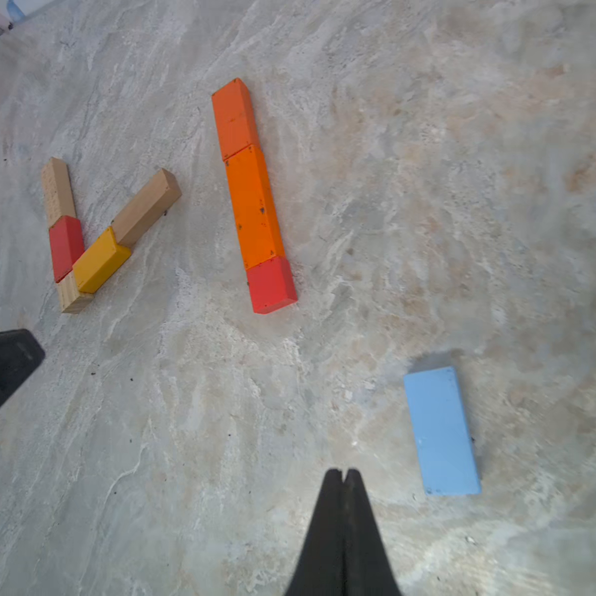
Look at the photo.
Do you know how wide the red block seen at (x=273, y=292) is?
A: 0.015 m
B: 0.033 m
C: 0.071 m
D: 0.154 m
B

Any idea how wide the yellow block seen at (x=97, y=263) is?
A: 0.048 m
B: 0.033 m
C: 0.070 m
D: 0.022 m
B

